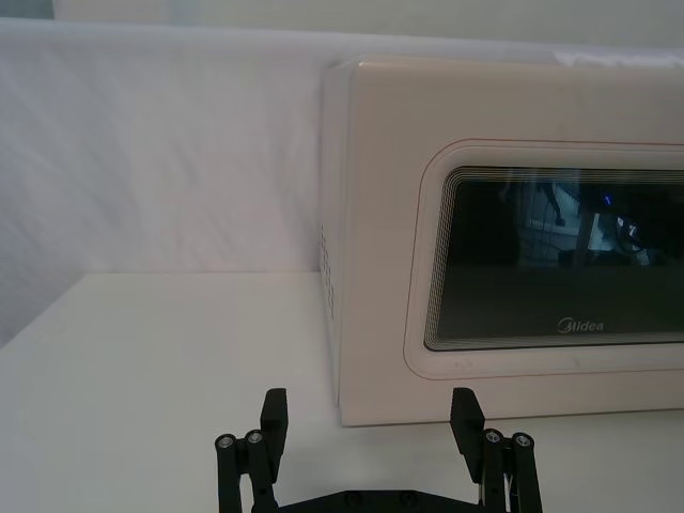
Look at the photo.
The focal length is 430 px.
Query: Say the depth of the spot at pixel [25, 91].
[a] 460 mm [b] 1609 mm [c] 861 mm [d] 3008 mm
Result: a
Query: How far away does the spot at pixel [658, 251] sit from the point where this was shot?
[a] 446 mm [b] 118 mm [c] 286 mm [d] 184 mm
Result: c
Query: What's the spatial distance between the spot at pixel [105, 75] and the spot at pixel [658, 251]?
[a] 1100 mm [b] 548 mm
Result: b
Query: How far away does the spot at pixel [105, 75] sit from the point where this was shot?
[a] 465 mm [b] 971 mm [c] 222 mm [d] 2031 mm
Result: a
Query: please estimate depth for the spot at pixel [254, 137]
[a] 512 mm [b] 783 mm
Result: a
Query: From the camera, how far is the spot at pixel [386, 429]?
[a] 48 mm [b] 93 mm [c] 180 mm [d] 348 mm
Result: d
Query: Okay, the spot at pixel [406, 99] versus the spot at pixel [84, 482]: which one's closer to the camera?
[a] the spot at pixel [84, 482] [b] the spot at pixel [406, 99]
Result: b
